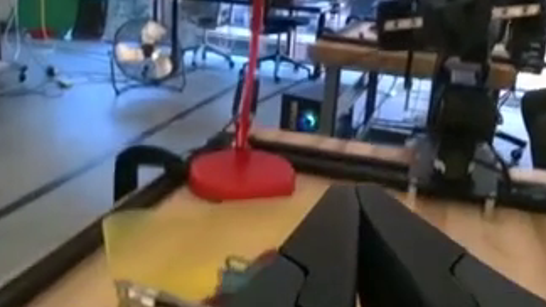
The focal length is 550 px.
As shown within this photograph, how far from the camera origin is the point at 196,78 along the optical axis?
197.40 inches

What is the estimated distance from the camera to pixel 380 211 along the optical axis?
9.0 centimetres

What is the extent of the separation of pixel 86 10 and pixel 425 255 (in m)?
6.018

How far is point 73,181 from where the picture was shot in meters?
2.848

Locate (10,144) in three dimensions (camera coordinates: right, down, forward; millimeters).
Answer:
(-1526, -58, 3276)

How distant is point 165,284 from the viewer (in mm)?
539

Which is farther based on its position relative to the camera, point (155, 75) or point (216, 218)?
point (155, 75)

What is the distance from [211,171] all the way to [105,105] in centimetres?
353.7

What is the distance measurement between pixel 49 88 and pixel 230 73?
161.6cm

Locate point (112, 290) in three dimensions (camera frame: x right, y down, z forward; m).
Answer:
(-0.149, 0.127, 0.525)

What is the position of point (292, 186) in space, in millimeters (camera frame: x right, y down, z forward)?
(27, 44, 751)

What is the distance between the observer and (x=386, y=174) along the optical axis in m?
0.809

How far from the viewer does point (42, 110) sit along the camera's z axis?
12.769 ft

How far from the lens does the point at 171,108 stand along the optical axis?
415.0cm

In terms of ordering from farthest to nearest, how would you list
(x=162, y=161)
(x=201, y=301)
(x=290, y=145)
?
(x=290, y=145) > (x=162, y=161) > (x=201, y=301)

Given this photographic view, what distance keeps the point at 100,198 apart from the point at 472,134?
223.2 cm

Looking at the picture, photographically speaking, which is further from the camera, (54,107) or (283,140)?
(54,107)

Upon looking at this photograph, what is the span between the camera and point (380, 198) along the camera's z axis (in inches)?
3.82

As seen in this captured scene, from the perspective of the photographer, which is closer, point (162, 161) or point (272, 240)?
point (272, 240)

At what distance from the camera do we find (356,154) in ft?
2.875

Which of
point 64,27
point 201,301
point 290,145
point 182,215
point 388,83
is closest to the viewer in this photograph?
point 201,301

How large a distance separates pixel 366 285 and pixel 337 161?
2.543 ft

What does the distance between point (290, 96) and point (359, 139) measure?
1.927 ft
